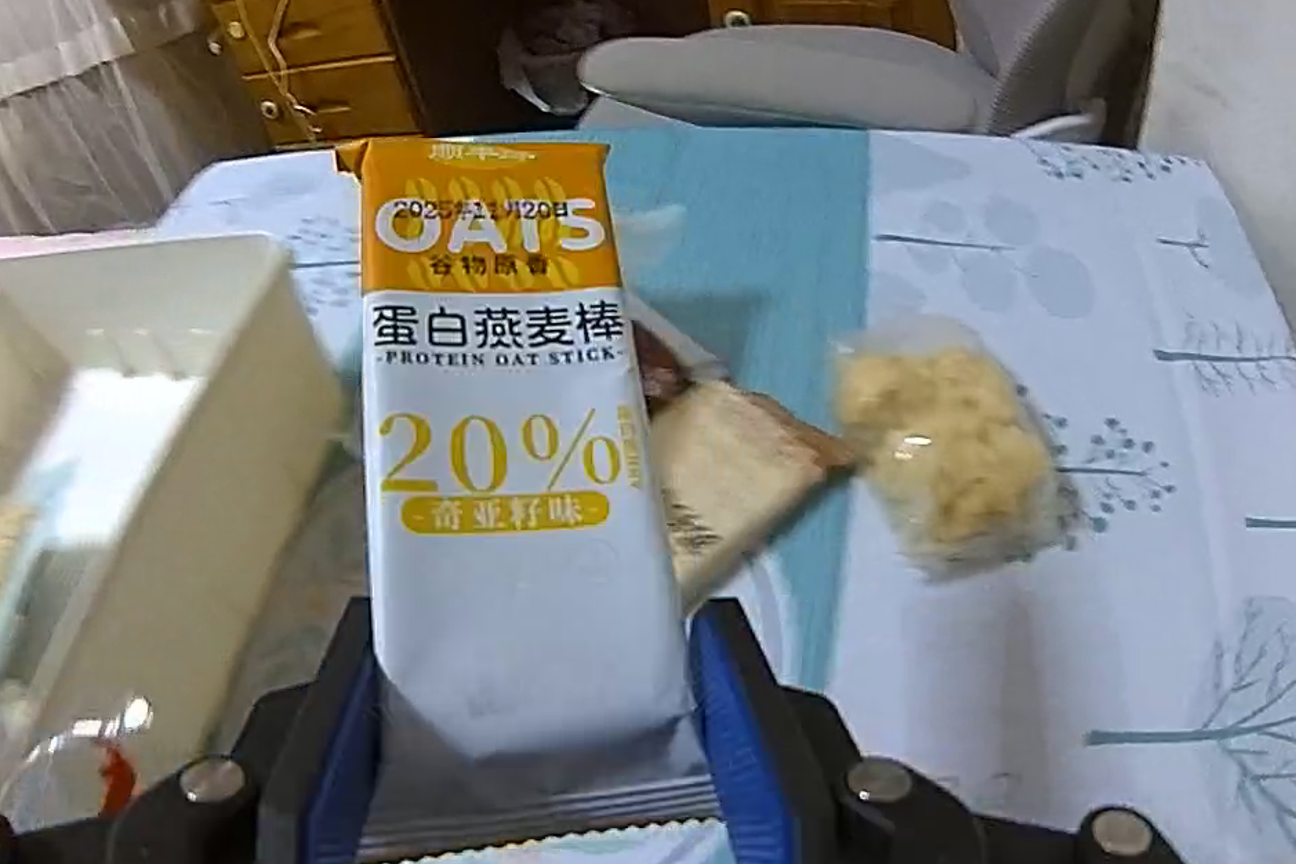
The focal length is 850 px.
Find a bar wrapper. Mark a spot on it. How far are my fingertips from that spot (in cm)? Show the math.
Where the fingertips would meet: at (550, 632), depth ≈ 12.9 cm
Bar wrapper: at (527, 641), depth ≈ 10.9 cm
Ahead = object depth − fingertip depth = 10.9 − 12.9 = -2.0 cm
Right of the fingertips ≈ -0.3 cm
Down from the fingertips ≈ -0.5 cm
Total distance = √(ahead² + right² + down²) = √((-2.0)² + (-0.3)² + (-0.5)²) = 2.1 cm
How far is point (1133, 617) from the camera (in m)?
0.225
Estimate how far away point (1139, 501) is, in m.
0.250
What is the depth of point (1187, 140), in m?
0.357
